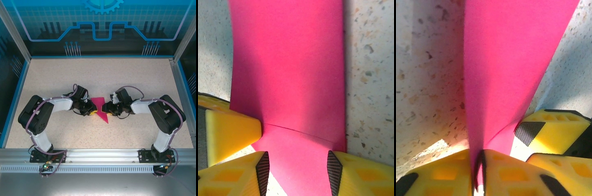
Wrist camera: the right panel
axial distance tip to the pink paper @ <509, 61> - 22 millimetres
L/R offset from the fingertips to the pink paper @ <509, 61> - Right: 17 millimetres
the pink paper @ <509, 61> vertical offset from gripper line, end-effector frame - Up: 50 millimetres
